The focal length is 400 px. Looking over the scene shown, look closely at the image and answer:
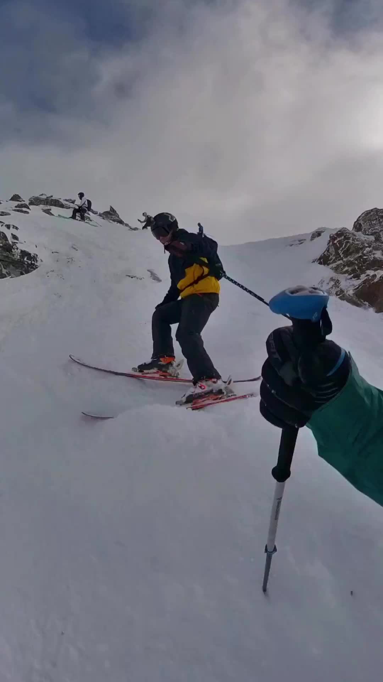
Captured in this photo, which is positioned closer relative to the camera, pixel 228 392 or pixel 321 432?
pixel 321 432

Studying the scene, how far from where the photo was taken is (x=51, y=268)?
1192 centimetres

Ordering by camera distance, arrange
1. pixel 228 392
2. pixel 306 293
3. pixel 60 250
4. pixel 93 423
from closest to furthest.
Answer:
pixel 306 293 → pixel 93 423 → pixel 228 392 → pixel 60 250

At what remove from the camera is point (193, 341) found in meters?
4.84

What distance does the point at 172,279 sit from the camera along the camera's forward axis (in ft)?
19.4

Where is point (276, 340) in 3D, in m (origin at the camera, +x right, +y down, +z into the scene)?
(0.40, 0.00, 1.91)

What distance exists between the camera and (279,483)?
2.04 m

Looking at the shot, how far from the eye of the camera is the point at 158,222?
5180 millimetres

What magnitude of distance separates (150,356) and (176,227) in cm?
203

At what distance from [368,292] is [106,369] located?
9650 millimetres

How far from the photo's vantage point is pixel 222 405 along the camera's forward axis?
13.1ft

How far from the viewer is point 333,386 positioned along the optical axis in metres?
1.77

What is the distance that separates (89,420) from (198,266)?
97.7 inches

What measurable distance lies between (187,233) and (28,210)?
19448 mm

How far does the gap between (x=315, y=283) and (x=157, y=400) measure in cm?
1168

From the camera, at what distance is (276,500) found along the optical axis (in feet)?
6.76

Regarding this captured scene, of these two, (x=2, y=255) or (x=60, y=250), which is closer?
(x=2, y=255)

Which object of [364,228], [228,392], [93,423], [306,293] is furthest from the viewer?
[364,228]

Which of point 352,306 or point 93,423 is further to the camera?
point 352,306

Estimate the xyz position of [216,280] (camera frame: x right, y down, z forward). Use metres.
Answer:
(0.32, -0.80, 5.30)

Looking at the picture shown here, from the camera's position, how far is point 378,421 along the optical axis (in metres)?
1.78

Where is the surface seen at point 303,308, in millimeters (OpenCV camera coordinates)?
(470, -135, 1696)

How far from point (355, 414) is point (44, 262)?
39.6 ft
